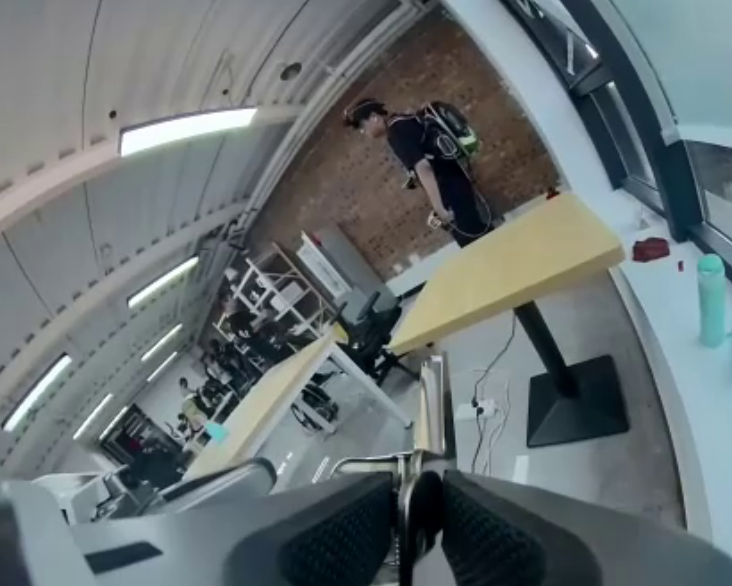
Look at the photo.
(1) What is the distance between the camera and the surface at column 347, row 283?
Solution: 3.24 m.
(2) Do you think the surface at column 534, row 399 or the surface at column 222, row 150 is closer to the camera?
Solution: The surface at column 534, row 399.
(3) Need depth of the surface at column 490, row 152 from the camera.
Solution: 2.57 m.
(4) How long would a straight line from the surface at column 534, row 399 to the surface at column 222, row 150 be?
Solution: 3.87 m.
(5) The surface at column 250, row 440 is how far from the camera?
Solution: 0.98 m.
